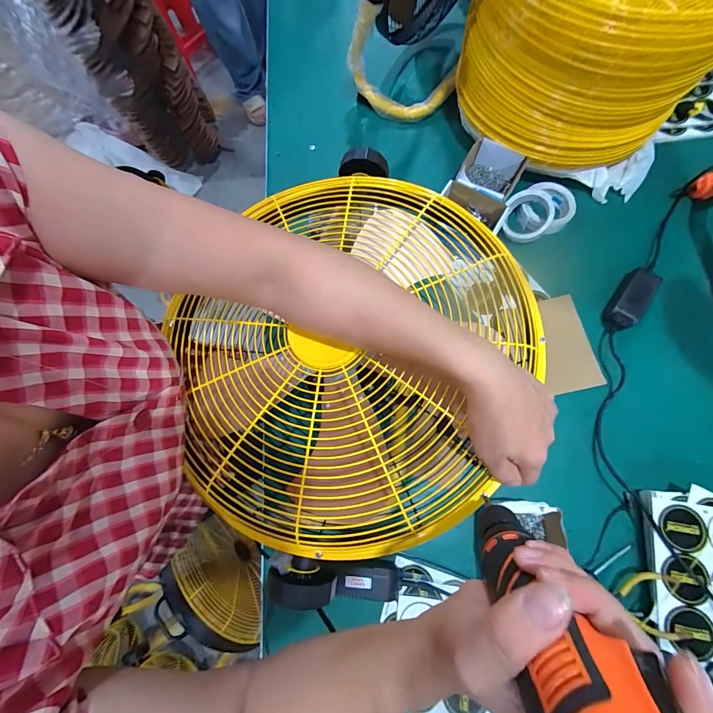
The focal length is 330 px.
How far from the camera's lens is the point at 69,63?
1.310m

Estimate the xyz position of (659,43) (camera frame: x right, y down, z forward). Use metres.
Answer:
(0.436, -0.451, 0.476)

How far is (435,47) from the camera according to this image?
836 millimetres

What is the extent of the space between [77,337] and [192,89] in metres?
1.765

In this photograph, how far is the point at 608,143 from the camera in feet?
2.063

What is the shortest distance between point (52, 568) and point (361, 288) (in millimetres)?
271

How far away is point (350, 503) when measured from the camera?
13.72 inches

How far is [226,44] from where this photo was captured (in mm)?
1468

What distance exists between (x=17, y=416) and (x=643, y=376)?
835 mm

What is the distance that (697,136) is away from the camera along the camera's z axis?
0.729 meters

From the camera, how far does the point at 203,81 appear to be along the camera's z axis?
1811 mm

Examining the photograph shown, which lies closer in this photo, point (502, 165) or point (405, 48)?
point (502, 165)

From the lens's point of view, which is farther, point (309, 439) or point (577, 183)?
point (577, 183)

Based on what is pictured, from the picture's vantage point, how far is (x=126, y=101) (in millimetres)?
1456

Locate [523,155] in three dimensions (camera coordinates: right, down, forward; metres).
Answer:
(0.344, -0.415, 0.681)

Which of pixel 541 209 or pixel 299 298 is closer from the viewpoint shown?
pixel 299 298

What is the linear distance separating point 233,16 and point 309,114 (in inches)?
43.24

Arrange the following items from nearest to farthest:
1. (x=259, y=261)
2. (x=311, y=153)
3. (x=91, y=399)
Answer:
(x=91, y=399)
(x=259, y=261)
(x=311, y=153)

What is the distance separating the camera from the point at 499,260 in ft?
1.140

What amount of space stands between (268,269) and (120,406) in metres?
0.157

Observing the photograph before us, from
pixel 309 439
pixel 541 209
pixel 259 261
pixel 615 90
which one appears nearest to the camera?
pixel 259 261

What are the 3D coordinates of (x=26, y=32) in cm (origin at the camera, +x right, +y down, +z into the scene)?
(-127.0, -124.5, 127.1)

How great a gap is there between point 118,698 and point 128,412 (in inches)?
7.14
